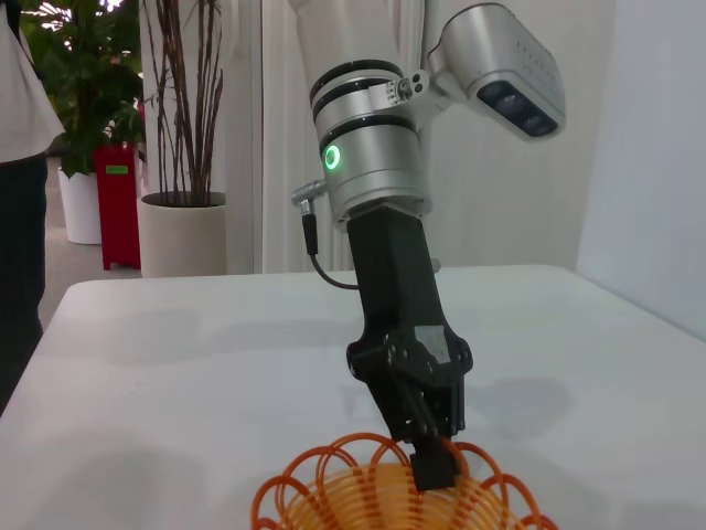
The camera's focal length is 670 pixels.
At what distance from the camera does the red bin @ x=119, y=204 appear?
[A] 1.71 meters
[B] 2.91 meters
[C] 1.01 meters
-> B
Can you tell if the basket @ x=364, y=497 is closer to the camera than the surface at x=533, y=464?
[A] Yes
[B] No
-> A
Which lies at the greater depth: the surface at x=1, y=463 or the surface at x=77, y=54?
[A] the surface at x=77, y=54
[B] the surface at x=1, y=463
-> A
